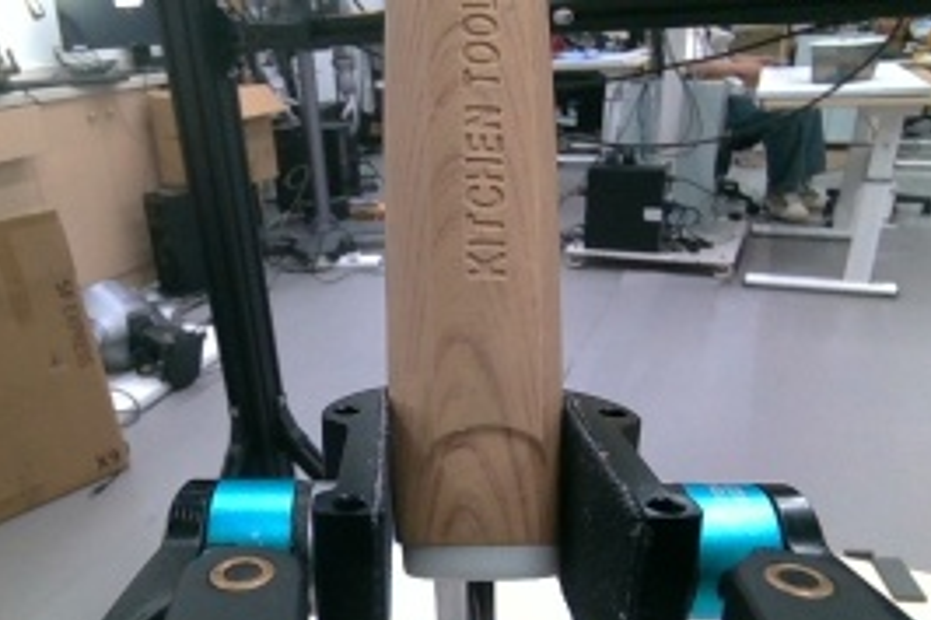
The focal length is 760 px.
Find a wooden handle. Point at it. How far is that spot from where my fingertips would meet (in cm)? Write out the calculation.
Where the fingertips would meet: at (468, 462), depth ≈ 11.2 cm
Wooden handle: at (467, 71), depth ≈ 10.0 cm
Forward = object depth - fingertip depth = 10.0 - 11.2 = -1.2 cm
Right of the fingertips ≈ -0.1 cm
Down from the fingertips ≈ -5.3 cm
Distance = √(forward² + right² + down²) = √((-1.2)² + (-0.1)² + (-5.3)²) = 5.4 cm
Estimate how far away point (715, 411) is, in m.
1.987
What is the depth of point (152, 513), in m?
1.742
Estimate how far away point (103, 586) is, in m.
1.517
